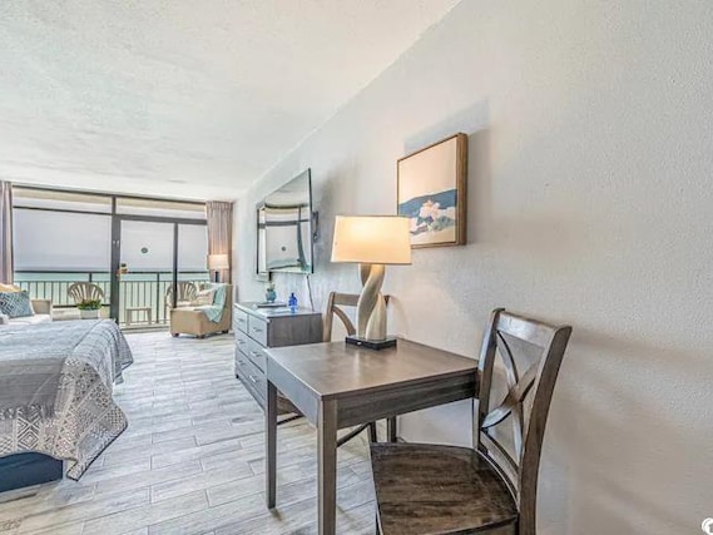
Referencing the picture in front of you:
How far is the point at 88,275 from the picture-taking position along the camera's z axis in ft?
21.1

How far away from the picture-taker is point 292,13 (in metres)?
1.81

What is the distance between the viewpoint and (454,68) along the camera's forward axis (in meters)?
1.76

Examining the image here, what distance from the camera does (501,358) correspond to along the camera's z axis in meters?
1.43

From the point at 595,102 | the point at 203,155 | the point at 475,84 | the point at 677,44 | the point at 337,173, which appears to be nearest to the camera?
the point at 677,44

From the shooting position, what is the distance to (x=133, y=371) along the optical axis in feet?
13.1

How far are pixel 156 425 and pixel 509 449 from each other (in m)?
2.40

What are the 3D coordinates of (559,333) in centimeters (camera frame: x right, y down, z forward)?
(56, 18, 99)

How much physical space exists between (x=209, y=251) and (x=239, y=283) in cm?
94

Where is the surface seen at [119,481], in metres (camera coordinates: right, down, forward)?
(-1.23, 1.12, 1.98)

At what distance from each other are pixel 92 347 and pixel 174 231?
5.01 metres

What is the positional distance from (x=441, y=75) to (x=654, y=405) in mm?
1648

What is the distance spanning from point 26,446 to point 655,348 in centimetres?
265

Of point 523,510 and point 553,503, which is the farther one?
point 553,503

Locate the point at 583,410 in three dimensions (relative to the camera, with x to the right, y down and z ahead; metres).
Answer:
(0.74, 0.47, 1.17)

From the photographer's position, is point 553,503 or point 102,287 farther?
point 102,287

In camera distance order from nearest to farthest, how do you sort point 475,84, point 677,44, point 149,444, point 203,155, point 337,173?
1. point 677,44
2. point 475,84
3. point 149,444
4. point 337,173
5. point 203,155

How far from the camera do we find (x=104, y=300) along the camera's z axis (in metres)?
6.31

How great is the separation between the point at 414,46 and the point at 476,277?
136 centimetres

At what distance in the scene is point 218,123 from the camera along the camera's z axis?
3225 mm

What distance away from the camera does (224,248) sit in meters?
6.92

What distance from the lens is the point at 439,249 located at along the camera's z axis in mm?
1844

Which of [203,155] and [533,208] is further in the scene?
[203,155]
